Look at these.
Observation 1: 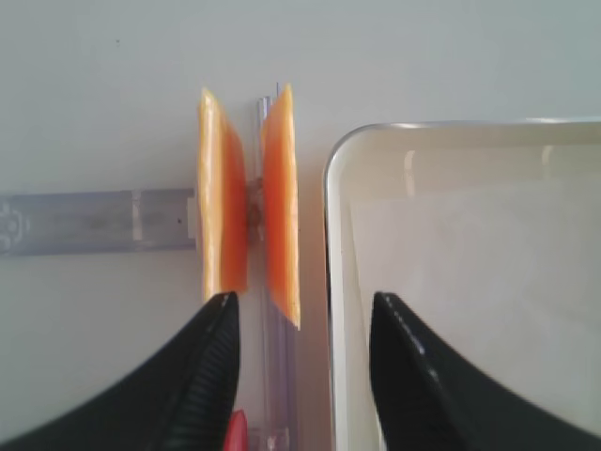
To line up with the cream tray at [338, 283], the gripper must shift right.
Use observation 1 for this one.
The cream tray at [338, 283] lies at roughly 26.0 cm from the camera.
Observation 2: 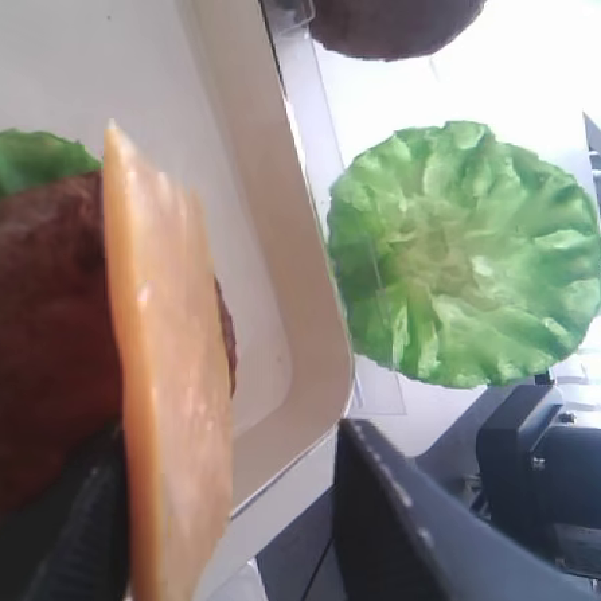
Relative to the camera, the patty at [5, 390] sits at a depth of 14.0 cm.
